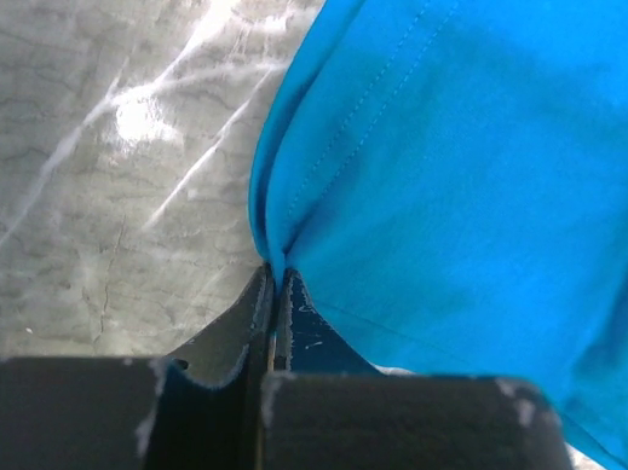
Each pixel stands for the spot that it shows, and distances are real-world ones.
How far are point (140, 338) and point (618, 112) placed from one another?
0.544 feet

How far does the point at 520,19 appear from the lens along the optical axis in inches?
4.99

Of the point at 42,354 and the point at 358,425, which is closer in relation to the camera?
the point at 358,425

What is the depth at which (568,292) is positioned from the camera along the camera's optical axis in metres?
0.170

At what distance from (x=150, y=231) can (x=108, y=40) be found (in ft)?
0.175

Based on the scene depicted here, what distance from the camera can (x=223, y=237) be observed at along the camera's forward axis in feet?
0.472

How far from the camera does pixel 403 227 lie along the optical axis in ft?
0.490

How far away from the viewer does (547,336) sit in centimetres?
17.7

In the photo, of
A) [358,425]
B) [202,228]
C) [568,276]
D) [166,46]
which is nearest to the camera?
[358,425]

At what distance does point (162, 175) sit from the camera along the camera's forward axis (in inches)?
5.19

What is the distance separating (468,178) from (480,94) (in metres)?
0.025

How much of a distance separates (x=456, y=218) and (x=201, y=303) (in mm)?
86

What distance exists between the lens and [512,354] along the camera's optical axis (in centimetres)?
17.8

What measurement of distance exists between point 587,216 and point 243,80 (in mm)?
120

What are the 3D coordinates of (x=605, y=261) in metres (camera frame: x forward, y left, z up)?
(0.166, -0.101, -0.009)

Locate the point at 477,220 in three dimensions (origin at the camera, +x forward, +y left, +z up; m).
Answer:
(0.153, -0.052, 0.005)

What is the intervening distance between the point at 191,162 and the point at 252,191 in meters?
0.019

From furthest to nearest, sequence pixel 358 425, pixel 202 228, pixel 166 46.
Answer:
1. pixel 202 228
2. pixel 166 46
3. pixel 358 425

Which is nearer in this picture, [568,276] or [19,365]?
[19,365]

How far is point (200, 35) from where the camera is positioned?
117mm

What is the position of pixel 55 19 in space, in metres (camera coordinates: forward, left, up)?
(0.110, 0.062, 0.052)

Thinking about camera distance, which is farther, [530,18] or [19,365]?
[530,18]

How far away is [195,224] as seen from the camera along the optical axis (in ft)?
0.460
